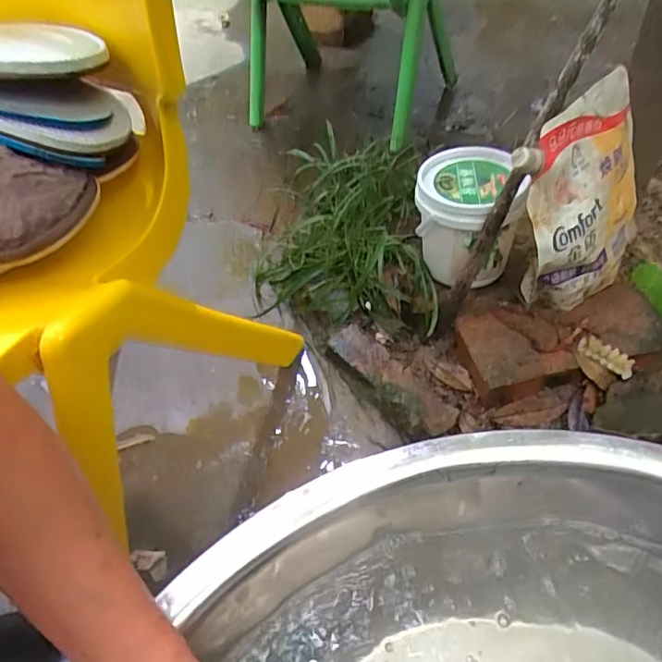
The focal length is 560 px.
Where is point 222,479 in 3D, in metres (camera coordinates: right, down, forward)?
(-0.117, 0.159, 0.601)

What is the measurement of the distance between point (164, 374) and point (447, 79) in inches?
31.00

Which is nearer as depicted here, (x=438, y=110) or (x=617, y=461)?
(x=617, y=461)

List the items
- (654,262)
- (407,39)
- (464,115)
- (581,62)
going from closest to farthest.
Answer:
(581,62), (654,262), (407,39), (464,115)

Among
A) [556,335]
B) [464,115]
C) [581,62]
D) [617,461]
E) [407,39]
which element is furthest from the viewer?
[464,115]

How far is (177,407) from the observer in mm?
756

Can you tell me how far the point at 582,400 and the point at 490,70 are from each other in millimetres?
733

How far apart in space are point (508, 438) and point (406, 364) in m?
0.24

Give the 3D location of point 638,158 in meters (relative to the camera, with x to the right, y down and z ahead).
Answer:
(0.329, -0.185, 0.599)

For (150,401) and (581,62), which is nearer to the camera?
(581,62)

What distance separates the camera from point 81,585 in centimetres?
28.0

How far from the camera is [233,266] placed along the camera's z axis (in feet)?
2.76

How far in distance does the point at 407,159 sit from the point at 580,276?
30.9 cm

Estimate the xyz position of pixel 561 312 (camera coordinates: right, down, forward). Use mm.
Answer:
(269, -22, 652)

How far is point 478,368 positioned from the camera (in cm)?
61.8

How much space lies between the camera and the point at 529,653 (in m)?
0.44

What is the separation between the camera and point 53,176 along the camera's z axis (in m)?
0.39

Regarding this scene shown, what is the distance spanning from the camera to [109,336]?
1.318 ft

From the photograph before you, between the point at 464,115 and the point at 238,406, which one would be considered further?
the point at 464,115

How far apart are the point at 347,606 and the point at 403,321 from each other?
1.138ft

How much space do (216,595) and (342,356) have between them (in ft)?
1.12

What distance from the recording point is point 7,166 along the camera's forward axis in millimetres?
367

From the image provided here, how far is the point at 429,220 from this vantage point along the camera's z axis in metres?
0.64
